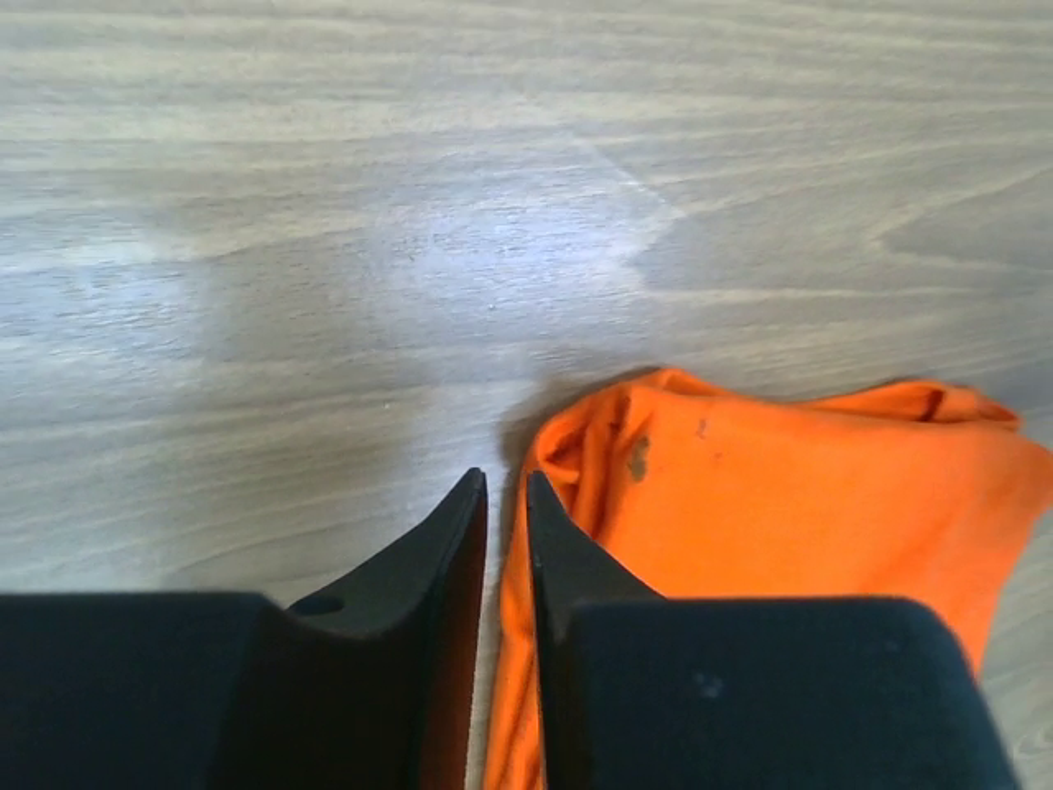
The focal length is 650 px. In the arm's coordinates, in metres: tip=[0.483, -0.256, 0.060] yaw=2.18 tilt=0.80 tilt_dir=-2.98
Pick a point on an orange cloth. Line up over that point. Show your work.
Orange cloth: pixel (909, 489)
Where the gripper would land: (451, 445)
Error right in the image ~ 0.177 m
Error up in the image ~ -0.032 m
Image right, in the arm's axes = (cos(yaw), sin(yaw)) = (cos(2.18), sin(2.18)) = (-0.572, 0.820)
Image up, in the arm's axes = (-sin(yaw), cos(yaw)) = (-0.820, -0.572)
Move = error right * image right + error up * image up = 0.177 * (-0.572, 0.820) + (-0.032) * (-0.820, -0.572) = (-0.075, 0.163) m
Goal = tip + move = (0.483, -0.256) + (-0.075, 0.163) = (0.408, -0.093) m
Distance to move = sqrt((-0.075)**2 + 0.163**2) = 0.179 m
Lined up to begin with (within 0.02 m)? 0.179 >= 0.02, so no
